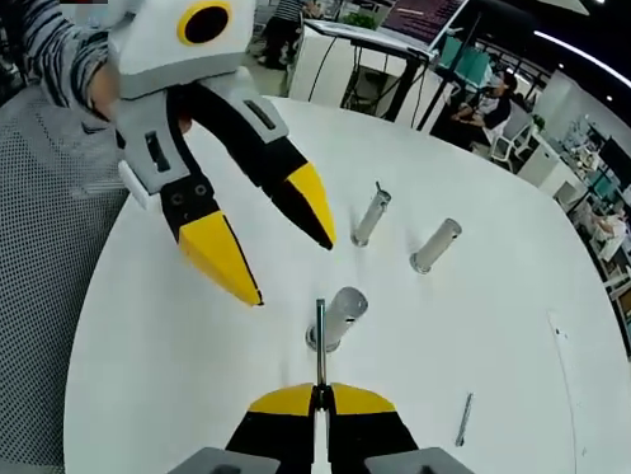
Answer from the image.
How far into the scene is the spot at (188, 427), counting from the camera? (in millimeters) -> 127 mm
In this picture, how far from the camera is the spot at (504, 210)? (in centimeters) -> 44.3 cm
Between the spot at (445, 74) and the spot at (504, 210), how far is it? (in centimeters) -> 148.1 cm
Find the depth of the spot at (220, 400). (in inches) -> 5.7 in
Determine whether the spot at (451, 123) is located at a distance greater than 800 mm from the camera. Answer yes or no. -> yes
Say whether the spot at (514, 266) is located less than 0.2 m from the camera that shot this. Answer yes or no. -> no
